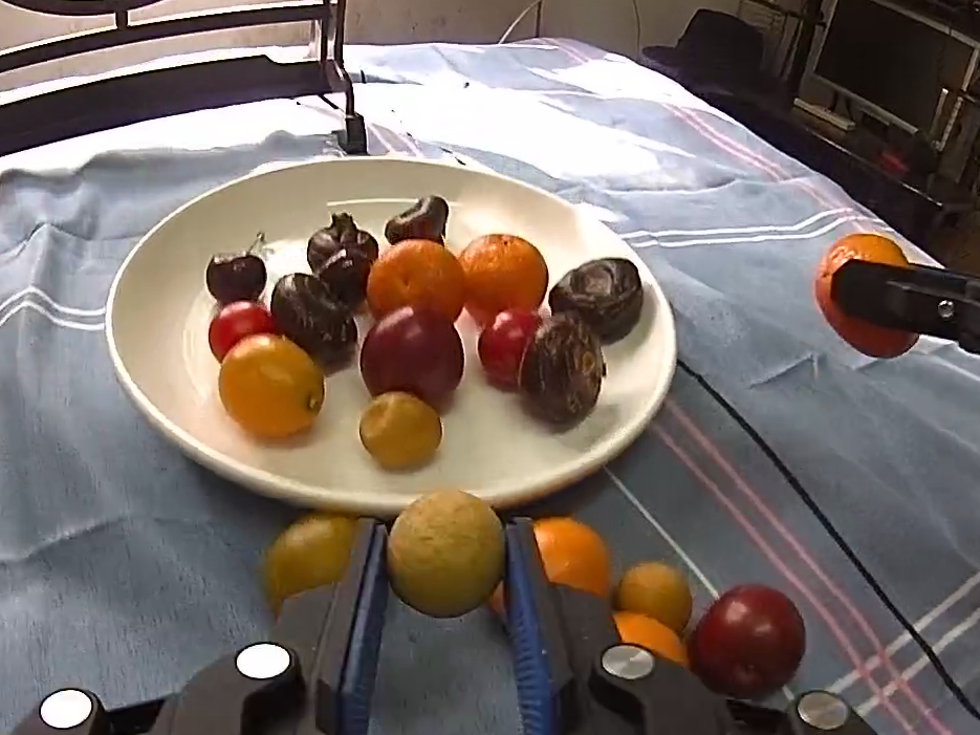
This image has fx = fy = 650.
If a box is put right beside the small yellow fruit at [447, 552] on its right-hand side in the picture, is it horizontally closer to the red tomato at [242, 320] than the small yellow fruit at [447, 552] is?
no
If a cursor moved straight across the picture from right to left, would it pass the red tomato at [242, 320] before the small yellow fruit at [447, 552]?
no
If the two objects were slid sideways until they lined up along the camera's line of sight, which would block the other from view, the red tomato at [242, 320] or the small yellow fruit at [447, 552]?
the small yellow fruit
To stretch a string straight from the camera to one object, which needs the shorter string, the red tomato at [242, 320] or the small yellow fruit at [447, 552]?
the small yellow fruit
